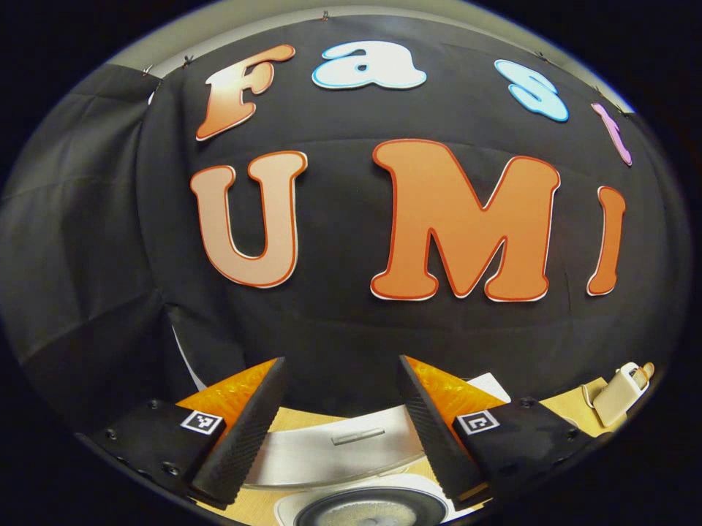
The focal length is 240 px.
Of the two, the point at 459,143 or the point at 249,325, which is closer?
the point at 459,143

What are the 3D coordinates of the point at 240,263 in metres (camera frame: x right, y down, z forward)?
(-0.230, 0.001, 0.446)

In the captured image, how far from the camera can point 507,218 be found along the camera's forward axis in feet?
1.098

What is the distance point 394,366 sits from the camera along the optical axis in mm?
427

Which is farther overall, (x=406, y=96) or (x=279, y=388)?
(x=406, y=96)

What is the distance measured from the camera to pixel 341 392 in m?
0.470

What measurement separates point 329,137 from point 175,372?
88.2 cm

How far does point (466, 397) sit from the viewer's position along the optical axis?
0.084m

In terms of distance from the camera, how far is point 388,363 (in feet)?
1.403

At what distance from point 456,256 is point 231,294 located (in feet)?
1.579

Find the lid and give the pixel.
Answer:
(339, 449)

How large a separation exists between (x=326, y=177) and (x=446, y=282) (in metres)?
0.288

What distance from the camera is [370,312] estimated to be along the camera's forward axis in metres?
0.409

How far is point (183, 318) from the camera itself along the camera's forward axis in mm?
548

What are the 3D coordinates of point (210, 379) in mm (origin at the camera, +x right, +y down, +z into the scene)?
(-489, 466, 612)

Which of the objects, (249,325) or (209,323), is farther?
(209,323)

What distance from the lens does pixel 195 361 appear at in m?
0.589

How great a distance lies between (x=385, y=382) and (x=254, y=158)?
0.587m
